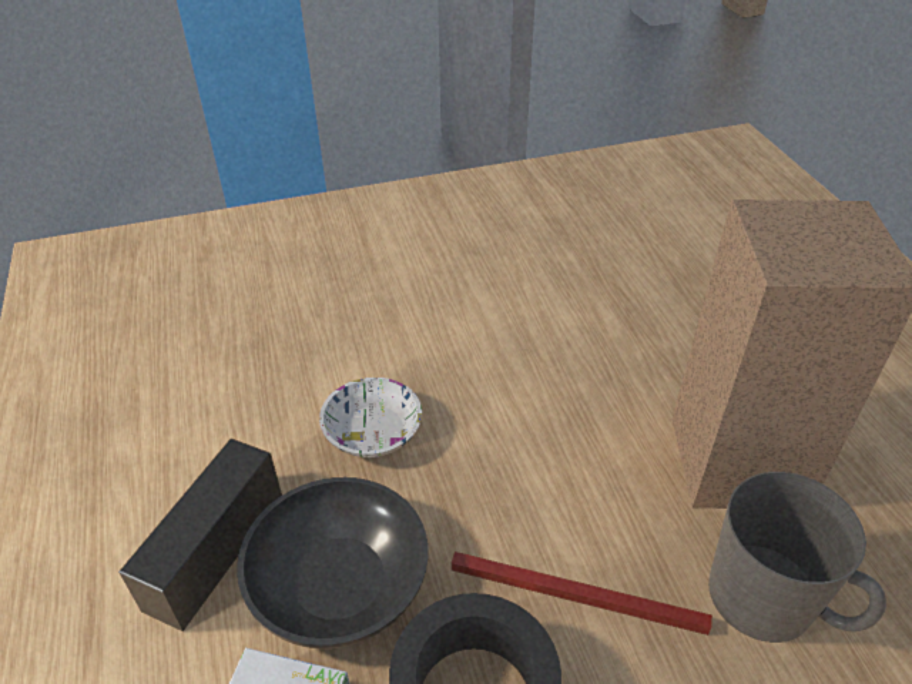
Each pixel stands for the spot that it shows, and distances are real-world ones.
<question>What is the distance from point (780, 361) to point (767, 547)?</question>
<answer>17.1 cm.</answer>
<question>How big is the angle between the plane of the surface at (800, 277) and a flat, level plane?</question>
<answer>0 degrees.</answer>
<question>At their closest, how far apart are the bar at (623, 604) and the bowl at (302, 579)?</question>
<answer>2.4 cm.</answer>
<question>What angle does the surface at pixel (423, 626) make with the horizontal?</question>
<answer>0 degrees.</answer>
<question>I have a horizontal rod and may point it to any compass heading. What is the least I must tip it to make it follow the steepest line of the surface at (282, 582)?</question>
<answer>28 degrees.</answer>
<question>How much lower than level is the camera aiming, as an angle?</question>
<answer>43 degrees.</answer>
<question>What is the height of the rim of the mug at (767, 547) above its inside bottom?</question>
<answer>8.5 cm.</answer>
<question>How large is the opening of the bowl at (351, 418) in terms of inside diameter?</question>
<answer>8.3 cm.</answer>
